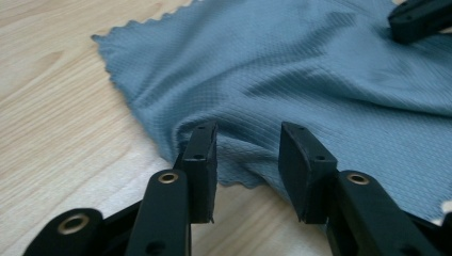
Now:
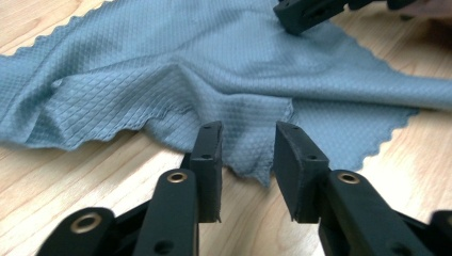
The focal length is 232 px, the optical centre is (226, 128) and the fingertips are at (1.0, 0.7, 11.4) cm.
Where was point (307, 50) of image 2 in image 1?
[420, 60]
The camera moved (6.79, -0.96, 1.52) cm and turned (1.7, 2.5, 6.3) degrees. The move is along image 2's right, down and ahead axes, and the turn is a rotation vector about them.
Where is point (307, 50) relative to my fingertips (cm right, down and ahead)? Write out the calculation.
Match in image 1: (420, 60)
Lens distortion: small
With the camera's turn undone = (420, 60) rotated by (-1.7, -2.5, -6.3) degrees = (394, 50)
Parallax in x = 394 - 307 = 87 px
Pixels from centre = 394 - 226 = 168 px
Depth = (focal length · move right - pixels from centre · move ahead) / parallax = (232 · 6.79 - 168 · 1.52) / 87 = (1575.28 - 255.36) / 87 = 1319.92 / 87 = 15.2 cm
Right of the camera = (x - centre x) · depth / focal length = (307 - 226) · 15.2 / 232 = 5.3 cm
Down from the camera = (y - centre y) · depth / focal length = (50 - 128) · 15.2 / 232 = -5.1 cm
From the fingertips = (right, down, depth) - fingertips = (5.3, -5.1, 15.2) - (1.0, 0.7, 11.4) = (4.3, -5.8, 3.8) cm
If I closed now, would that point be between the fingertips? no
